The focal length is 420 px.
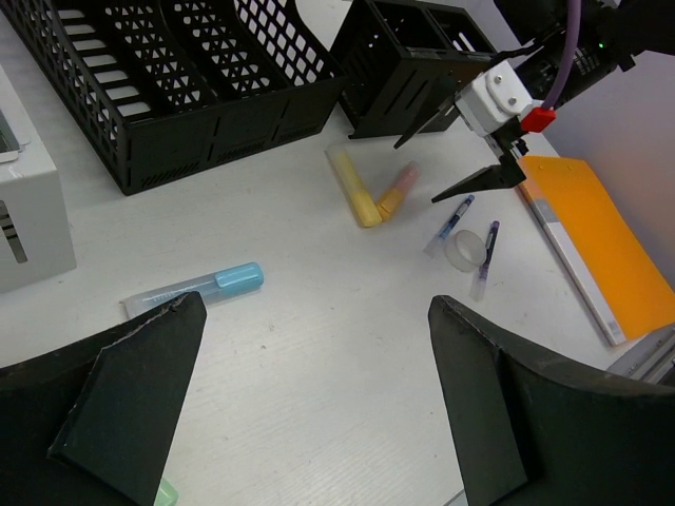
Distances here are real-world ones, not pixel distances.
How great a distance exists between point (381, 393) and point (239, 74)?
1.336 feet

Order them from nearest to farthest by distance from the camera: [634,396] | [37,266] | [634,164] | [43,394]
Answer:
[634,396], [43,394], [37,266], [634,164]

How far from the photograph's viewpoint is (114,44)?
448 mm

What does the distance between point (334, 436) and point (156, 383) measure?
27.1 centimetres

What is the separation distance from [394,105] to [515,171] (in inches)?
7.85

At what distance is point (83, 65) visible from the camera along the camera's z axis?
0.318 m

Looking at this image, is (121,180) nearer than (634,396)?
No

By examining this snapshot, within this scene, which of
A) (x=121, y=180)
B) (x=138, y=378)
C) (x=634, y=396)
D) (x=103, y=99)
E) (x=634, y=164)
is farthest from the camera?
(x=634, y=164)

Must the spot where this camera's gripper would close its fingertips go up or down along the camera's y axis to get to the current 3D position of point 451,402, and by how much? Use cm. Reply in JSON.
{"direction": "down", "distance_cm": 2.6}

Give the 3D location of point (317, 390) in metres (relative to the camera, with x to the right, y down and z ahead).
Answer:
(-0.010, 0.118, 0.365)

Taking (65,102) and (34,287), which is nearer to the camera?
(34,287)

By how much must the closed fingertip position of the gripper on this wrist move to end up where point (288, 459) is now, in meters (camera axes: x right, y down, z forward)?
(-0.027, 0.145, 0.179)

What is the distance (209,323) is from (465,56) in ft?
1.408

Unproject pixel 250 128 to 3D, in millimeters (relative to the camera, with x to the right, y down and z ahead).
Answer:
(-79, -129, 414)

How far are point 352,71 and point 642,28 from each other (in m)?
0.299

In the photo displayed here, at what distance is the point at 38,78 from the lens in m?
0.399

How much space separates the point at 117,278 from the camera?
13.43 inches

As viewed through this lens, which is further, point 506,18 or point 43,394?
point 506,18

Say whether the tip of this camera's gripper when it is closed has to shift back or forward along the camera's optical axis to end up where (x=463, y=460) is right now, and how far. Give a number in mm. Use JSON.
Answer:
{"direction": "back", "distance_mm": 38}

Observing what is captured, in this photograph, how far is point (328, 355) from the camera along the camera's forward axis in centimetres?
38.5

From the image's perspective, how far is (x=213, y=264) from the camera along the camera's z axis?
0.382m

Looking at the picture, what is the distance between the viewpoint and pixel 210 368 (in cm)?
33.8

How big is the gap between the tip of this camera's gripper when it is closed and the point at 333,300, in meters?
0.267

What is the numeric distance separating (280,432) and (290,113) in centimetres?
31.3

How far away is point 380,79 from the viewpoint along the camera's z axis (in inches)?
18.72

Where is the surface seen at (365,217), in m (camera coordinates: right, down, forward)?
(0.040, -0.044, 0.466)

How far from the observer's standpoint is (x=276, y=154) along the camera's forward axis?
477 millimetres
